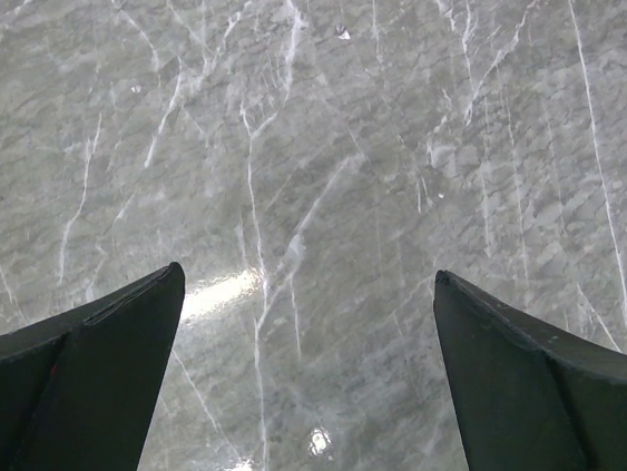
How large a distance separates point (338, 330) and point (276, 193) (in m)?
0.112

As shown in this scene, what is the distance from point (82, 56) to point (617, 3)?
473mm

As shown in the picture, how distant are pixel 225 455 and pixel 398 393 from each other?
0.413 feet

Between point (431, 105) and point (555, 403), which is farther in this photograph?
point (431, 105)

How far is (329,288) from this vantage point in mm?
323

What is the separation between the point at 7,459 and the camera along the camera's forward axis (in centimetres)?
7.2

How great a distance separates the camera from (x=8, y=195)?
32.5cm

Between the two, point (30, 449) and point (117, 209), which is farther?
point (117, 209)

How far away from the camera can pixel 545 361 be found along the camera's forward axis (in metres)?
0.075

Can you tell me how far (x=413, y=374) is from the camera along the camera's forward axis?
31.4 cm

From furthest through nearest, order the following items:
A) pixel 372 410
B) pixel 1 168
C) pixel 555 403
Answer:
pixel 1 168 → pixel 372 410 → pixel 555 403

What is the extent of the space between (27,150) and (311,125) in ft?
0.714

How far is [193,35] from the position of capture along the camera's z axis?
359mm

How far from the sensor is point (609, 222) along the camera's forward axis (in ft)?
1.127

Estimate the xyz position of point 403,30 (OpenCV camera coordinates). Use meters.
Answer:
(0.078, -0.177, 0.369)

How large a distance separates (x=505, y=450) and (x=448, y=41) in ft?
1.177

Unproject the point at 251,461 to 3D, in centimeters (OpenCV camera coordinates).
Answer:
(-4.2, 15.3, 29.8)

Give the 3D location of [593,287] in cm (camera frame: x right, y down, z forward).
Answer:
(21.8, 4.1, 33.2)

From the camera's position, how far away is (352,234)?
1.088 ft

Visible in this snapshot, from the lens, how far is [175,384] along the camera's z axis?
305 millimetres

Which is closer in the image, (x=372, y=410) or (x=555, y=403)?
(x=555, y=403)

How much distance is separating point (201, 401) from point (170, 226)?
12.6cm

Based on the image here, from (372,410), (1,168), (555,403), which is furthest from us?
(1,168)
